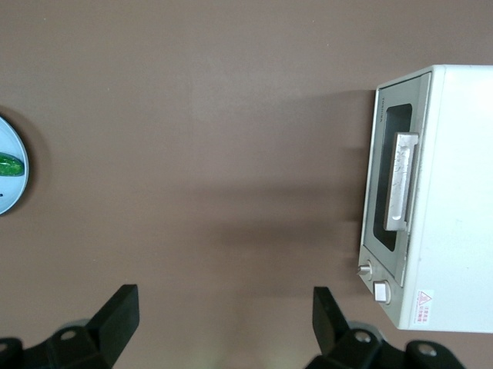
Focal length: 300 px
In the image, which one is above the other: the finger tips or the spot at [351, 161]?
the spot at [351, 161]
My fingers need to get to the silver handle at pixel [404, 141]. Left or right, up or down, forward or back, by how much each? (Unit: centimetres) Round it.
21 right; 8 up; 24 forward
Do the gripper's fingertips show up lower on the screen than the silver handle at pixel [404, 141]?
yes
